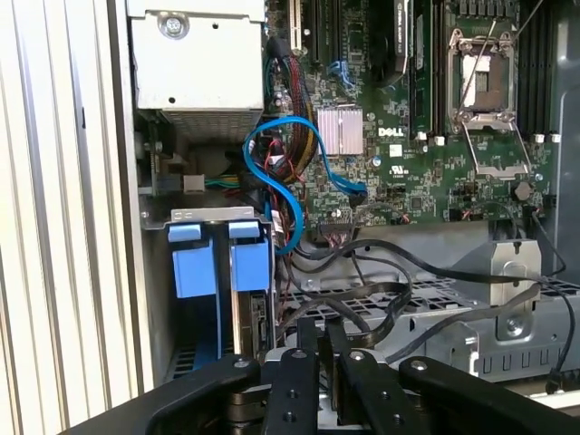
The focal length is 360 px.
Point to the motherboard.

[427, 171]

Estimate how far from the lens pixel [101, 91] is. (in cm)

Depth: 31.5 cm.

